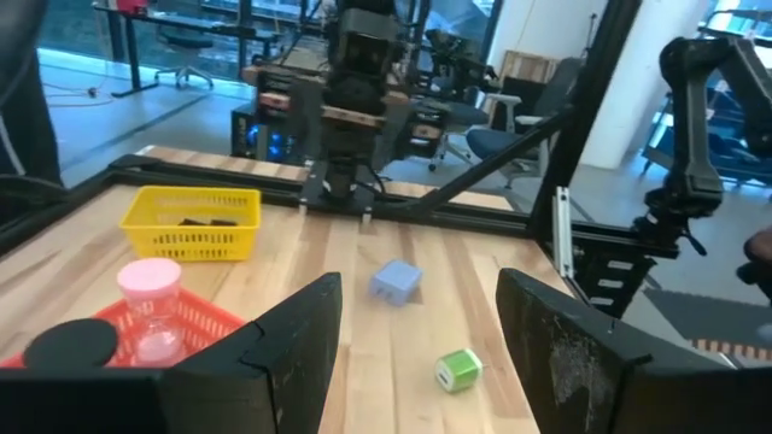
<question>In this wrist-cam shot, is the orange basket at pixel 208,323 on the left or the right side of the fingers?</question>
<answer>left</answer>
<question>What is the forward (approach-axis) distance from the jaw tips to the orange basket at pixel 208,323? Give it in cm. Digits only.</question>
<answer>19.6</answer>
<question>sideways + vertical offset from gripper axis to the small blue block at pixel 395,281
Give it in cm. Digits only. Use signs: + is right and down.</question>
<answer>[-0.3, 17.7]</answer>
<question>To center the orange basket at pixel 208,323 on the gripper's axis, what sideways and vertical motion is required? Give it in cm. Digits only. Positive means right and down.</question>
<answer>[-17.1, 14.8]</answer>
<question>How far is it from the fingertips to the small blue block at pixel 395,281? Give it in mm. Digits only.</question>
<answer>372</answer>
